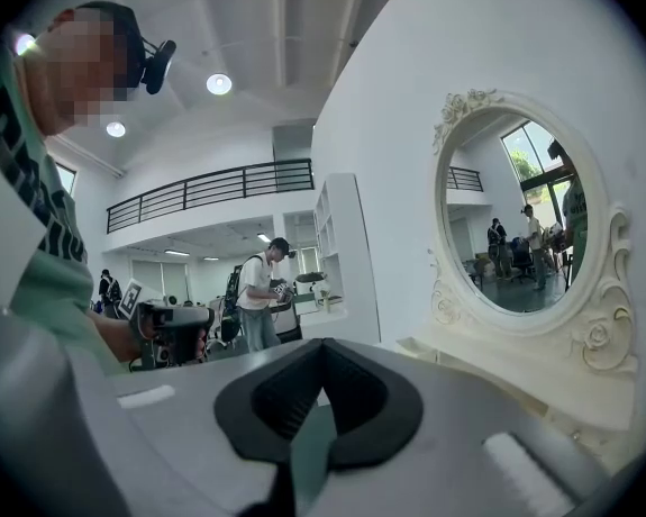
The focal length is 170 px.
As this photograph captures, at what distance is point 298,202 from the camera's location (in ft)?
10.832

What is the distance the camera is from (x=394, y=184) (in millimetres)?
763

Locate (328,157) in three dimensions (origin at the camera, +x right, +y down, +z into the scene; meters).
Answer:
(0.070, -1.274, 1.958)

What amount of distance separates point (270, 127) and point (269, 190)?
1787mm

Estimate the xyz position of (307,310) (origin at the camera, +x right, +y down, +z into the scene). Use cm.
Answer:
(-14.1, 47.0, 149.0)

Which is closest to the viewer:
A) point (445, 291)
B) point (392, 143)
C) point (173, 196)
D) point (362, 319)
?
point (445, 291)

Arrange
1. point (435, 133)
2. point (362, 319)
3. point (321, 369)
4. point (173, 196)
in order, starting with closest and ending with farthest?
1. point (321, 369)
2. point (435, 133)
3. point (362, 319)
4. point (173, 196)

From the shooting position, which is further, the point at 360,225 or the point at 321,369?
the point at 360,225

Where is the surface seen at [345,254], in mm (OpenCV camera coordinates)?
(163, -28, 1222)

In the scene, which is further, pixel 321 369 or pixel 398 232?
pixel 398 232

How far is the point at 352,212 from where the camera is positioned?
4.087ft

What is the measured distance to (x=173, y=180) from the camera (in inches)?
123.96

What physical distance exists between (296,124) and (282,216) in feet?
8.389

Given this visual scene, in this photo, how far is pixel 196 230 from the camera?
327.2 centimetres

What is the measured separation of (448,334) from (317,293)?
3.252 feet

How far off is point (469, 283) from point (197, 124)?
18.882 ft

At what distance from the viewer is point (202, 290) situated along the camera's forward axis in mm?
4959

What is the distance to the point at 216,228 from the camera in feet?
11.184

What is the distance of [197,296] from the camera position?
16.183ft

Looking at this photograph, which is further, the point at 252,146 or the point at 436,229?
the point at 252,146

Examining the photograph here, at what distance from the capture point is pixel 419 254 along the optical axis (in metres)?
0.674

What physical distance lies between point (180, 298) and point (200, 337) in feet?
22.082

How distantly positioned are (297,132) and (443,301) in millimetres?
4683
